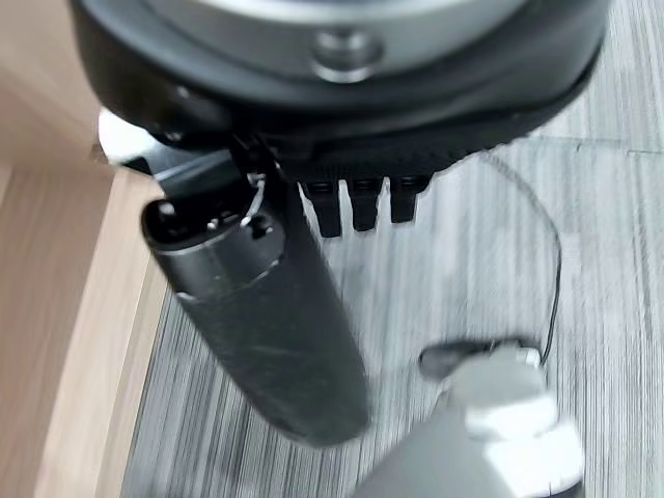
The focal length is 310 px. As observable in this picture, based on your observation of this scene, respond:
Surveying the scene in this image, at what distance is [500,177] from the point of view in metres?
0.59

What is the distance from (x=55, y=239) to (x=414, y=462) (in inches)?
26.85

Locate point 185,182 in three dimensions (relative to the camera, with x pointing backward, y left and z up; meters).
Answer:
(-0.064, 0.029, 0.016)

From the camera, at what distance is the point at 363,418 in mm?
102

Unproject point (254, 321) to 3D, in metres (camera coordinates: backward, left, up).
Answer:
(-0.072, 0.017, -0.014)

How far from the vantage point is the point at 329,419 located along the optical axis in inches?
3.68

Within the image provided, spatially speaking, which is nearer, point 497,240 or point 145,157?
point 145,157

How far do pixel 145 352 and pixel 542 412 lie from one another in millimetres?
598

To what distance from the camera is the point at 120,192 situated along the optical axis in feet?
1.88

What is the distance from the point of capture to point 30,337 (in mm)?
542

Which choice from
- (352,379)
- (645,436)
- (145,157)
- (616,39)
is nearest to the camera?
(145,157)

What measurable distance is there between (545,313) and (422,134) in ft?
2.04

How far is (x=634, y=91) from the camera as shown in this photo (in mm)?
585

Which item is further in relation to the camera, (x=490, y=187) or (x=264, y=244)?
(x=490, y=187)

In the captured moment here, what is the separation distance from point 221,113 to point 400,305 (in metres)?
0.56

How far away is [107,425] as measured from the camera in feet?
1.68

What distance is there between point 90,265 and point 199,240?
2.076ft

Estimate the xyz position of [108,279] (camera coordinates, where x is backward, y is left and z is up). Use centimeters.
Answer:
(-55.0, 38.9, -3.5)

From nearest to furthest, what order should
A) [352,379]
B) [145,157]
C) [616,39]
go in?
[145,157] → [352,379] → [616,39]

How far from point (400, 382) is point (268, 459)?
0.27 meters

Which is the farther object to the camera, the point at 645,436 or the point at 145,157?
the point at 645,436

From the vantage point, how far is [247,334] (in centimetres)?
7.4

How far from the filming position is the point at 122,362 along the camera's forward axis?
20.68 inches
